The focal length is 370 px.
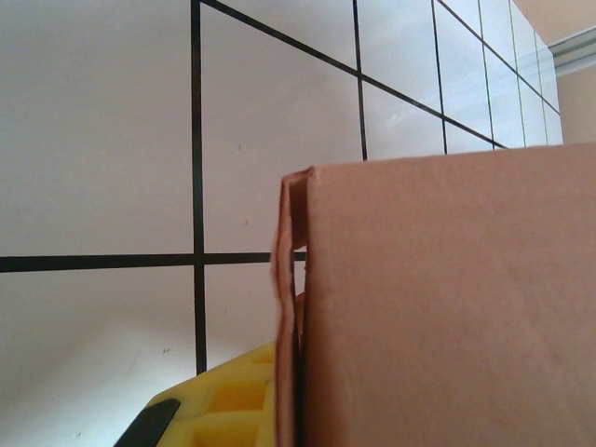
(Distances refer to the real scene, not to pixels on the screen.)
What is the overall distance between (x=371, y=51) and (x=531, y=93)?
0.343m

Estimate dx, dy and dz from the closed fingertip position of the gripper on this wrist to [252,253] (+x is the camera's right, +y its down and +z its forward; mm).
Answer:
(-18, -23, 51)

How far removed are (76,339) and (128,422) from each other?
0.030 m

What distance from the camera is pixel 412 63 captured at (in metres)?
0.249

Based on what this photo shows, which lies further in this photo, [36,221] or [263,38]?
[263,38]

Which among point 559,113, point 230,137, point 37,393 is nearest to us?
point 37,393

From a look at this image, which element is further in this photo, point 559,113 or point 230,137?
point 559,113

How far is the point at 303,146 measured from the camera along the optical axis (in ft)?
0.557

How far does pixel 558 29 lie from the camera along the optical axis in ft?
1.762

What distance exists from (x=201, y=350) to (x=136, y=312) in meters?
0.027

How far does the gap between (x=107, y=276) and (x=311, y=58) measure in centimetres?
13.7

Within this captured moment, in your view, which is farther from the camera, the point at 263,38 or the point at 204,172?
the point at 263,38

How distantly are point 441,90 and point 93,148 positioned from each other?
0.252m

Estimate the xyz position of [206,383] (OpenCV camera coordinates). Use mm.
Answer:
(-17, 30, 70)

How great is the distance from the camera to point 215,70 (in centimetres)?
14.2

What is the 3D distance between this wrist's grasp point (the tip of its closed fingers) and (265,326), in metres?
0.054

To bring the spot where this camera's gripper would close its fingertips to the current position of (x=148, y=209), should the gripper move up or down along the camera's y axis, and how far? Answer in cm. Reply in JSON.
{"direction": "up", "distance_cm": 3.9}

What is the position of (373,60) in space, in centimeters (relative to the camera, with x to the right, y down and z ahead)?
(4.6, -9.8, 21.8)

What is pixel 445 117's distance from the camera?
0.276 meters

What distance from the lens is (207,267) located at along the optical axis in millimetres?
131

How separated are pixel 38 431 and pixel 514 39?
535 millimetres

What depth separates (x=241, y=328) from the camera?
0.452ft

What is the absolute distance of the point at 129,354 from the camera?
11.0 cm

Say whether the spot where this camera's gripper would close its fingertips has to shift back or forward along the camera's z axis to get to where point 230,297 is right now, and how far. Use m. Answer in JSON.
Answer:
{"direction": "forward", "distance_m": 0.042}

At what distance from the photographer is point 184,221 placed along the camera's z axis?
127mm

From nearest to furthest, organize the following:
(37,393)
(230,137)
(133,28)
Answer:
(37,393)
(133,28)
(230,137)

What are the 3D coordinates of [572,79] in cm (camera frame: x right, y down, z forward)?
(44.3, -23.4, 58.5)
